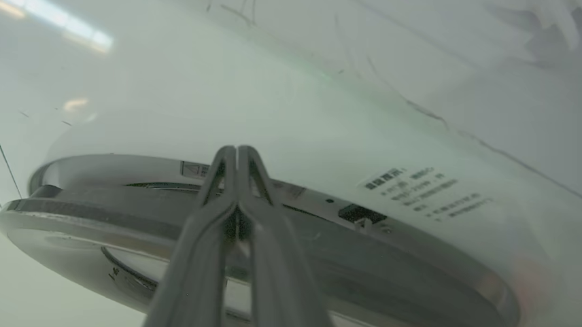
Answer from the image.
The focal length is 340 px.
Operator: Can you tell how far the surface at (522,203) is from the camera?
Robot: Approx. 16 centimeters.
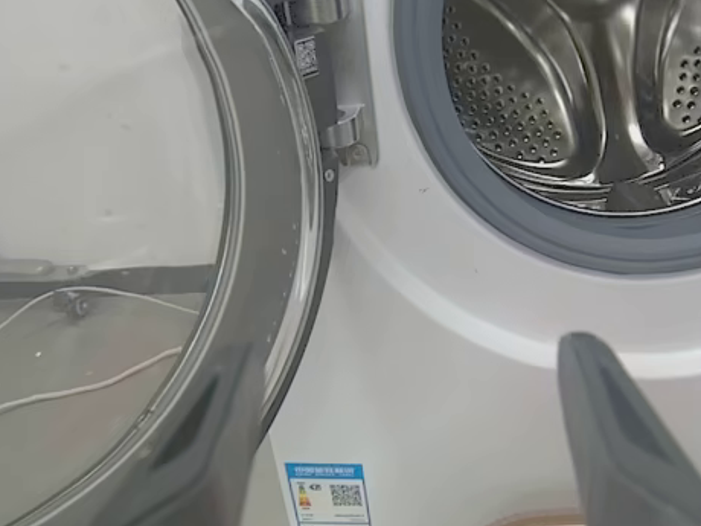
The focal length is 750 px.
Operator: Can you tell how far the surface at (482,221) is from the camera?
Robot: Approx. 53 centimeters.
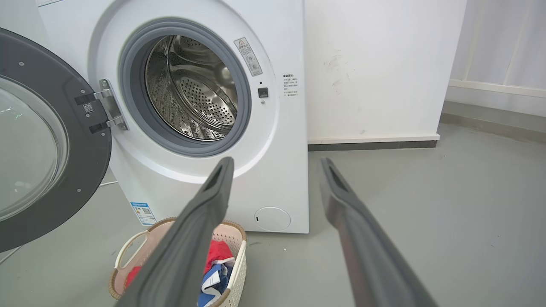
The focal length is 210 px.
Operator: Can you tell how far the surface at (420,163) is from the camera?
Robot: Approx. 98 centimeters.
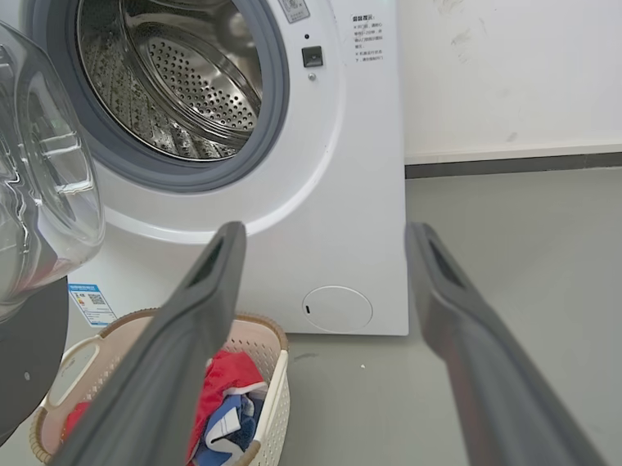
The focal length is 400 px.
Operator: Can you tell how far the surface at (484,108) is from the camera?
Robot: Approx. 101 centimeters.
